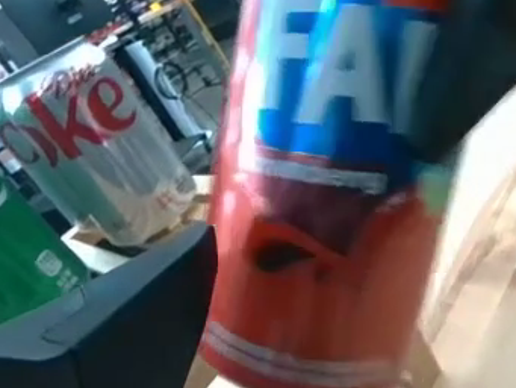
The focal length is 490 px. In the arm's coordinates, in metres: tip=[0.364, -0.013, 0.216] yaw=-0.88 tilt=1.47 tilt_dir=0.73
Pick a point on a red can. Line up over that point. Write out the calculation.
Red can: at (329, 209)
Where the gripper would land: (376, 247)
Gap right in the picture ≈ -0.007 m
Gap up in the picture ≈ 0.004 m
Picture right, in the arm's axes = (cos(yaw), sin(yaw)) = (cos(-0.88), sin(-0.88)) = (0.637, -0.771)
Picture up, in the arm's axes = (-sin(yaw), cos(yaw)) = (0.771, 0.637)
Move = gap right × picture right + gap up × picture up = -0.007 × (0.637, -0.771) + 0.004 × (0.771, 0.637) = (-0.001, 0.008) m
Goal = tip + move = (0.364, -0.013) + (-0.001, 0.008) = (0.363, -0.005) m
Distance to move = √((-0.001)² + 0.008²) = 0.008 m
Lined up before moving (within 0.02 m)? 0.008 < 0.02, so yes
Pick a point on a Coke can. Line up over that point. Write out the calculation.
Coke can: at (65, 112)
Where the gripper would land: (376, 247)
Gap right in the picture ≈ -0.153 m
Gap up in the picture ≈ 0.157 m
Picture right, in the arm's axes = (cos(yaw), sin(yaw)) = (cos(-0.88), sin(-0.88)) = (0.637, -0.771)
Picture up, in the arm's axes = (-sin(yaw), cos(yaw)) = (0.771, 0.637)
Move = gap right × picture right + gap up × picture up = -0.153 × (0.637, -0.771) + 0.157 × (0.771, 0.637) = (0.024, 0.218) m
Goal = tip + move = (0.364, -0.013) + (0.024, 0.218) = (0.388, 0.205) m
Distance to move = √(0.024² + 0.218²) = 0.219 m
Lined up before moving (within 0.02 m)? 0.219 ≥ 0.02, so no
